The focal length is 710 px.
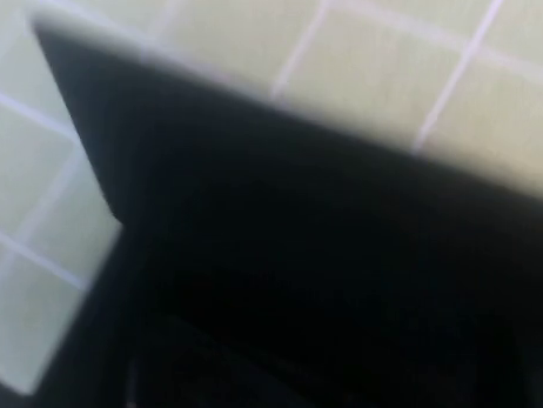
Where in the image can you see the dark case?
[303,202]

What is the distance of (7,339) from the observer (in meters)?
0.238

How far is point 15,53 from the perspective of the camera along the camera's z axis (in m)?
0.269

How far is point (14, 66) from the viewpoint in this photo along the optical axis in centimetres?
26.7

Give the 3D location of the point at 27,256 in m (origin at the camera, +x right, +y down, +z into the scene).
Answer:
(-0.085, 0.018, 0.247)

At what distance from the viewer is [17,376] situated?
0.230m

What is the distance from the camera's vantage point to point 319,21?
0.231 meters

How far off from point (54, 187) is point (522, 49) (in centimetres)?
15.8

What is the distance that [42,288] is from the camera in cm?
24.1

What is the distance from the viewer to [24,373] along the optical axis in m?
0.231

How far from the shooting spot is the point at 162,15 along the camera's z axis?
0.252 meters

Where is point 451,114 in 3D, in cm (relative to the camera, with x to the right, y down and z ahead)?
(5.2, -2.6, 20.9)
